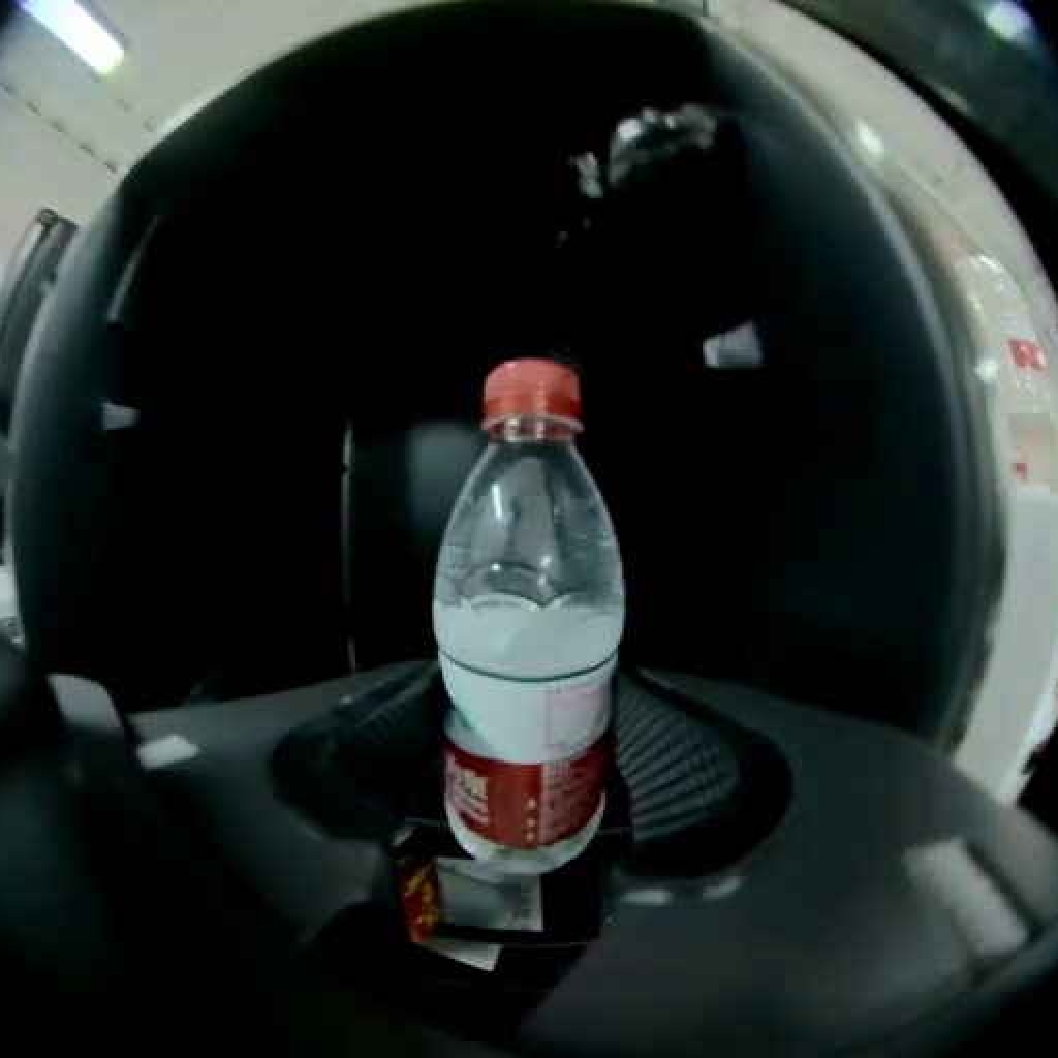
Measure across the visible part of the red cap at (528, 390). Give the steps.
Physical size ≈ 2.9 cm
Edges: (485, 392), (578, 388)
Size in the image = sqrt((578 - 485)^2 + (392 - 388)^2) = 93 px
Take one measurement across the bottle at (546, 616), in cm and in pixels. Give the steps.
Physical size ≈ 5.2 cm
Edges: (434, 616), (623, 616)
Size in the image = 623 - 434 = 189 px
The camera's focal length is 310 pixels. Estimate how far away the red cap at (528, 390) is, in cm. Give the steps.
Depth = focal length * physical size / size in the image = 310 * 2.9 / 93 = 9.7 cm
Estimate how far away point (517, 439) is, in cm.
9.0
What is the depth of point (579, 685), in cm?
7.6
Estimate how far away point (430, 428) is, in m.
0.342
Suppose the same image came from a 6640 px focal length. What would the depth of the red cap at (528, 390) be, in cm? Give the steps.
Depth = focal length * physical size / size in the image = 6640 * 2.9 / 93 = 207.1 cm
